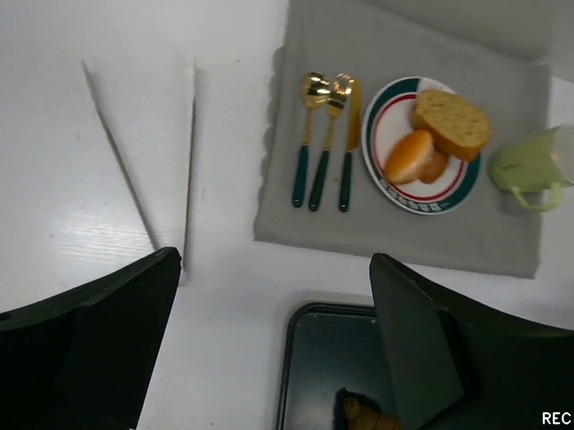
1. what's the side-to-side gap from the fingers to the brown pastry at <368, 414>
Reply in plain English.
The horizontal offset in the image from the tool tip to the brown pastry at <368, 414> is 10.8 cm to the right.
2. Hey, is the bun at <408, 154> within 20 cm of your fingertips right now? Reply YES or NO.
NO
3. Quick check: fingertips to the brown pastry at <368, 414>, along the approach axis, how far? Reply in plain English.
The axial distance from the jaws to the brown pastry at <368, 414> is 0.7 cm.
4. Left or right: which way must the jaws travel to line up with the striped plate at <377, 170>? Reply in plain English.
In this image, the striped plate at <377, 170> sits on the gripper's right.
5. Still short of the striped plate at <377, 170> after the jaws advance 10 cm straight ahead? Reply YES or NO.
YES
